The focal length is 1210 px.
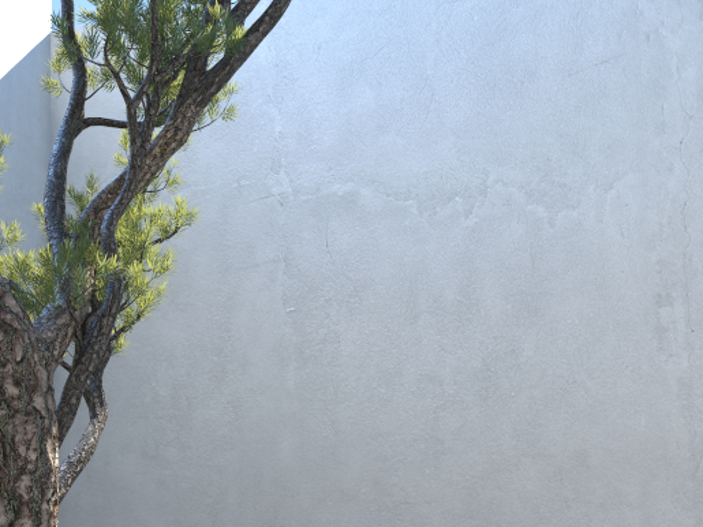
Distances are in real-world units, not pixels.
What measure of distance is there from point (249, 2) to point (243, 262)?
2689 mm

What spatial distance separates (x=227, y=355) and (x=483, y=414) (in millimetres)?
1040

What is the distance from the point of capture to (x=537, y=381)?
14.3 ft

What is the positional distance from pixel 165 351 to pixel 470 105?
1.53 meters

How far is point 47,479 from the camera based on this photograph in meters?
1.71

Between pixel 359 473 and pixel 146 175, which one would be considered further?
pixel 359 473

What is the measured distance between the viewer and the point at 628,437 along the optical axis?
4.25 meters

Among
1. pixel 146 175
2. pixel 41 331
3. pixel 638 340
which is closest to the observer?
pixel 41 331

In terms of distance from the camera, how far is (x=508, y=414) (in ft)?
14.4

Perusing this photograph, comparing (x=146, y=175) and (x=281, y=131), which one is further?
(x=281, y=131)

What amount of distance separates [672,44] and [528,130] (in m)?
0.56

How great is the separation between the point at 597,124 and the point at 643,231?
1.36 ft

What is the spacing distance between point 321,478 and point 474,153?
52.8 inches

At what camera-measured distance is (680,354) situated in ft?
13.9

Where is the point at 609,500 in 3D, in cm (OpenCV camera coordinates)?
(89, 82, 424)

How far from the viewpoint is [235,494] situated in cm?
466

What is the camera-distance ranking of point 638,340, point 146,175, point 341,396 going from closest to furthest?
point 146,175, point 638,340, point 341,396

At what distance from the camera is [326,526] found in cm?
454

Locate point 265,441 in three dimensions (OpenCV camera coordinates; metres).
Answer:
(-0.33, 0.69, 4.65)

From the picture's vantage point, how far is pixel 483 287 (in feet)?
14.7

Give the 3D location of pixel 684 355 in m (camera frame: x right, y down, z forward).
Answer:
(1.13, 0.32, 4.23)

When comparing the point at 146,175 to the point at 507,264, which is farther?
the point at 507,264

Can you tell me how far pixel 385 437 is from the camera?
4511 mm
